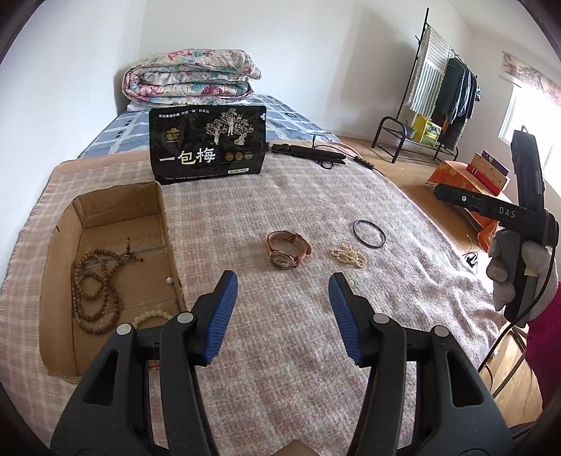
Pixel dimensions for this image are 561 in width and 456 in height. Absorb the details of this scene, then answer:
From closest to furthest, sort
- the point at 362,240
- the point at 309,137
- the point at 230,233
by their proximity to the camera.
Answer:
1. the point at 230,233
2. the point at 362,240
3. the point at 309,137

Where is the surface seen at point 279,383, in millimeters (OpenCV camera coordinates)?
(-2, 164, 175)

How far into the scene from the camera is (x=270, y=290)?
0.257 metres

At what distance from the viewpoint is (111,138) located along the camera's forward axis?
1.855 ft

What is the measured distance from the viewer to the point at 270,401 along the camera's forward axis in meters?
0.157

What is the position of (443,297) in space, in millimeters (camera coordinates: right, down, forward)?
(289, 137, 287)

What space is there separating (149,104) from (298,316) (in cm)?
115.0

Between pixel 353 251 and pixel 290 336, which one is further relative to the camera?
pixel 353 251

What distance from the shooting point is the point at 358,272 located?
12.02 inches

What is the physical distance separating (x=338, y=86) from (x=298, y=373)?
80.81 inches

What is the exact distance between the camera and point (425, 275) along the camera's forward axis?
31.9cm

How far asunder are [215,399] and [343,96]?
2.152 metres

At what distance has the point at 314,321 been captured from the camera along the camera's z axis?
237 millimetres

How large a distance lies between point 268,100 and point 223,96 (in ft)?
1.265

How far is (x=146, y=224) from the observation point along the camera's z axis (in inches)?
11.37

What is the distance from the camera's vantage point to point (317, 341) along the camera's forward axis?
21.7cm

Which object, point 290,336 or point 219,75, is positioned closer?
point 290,336
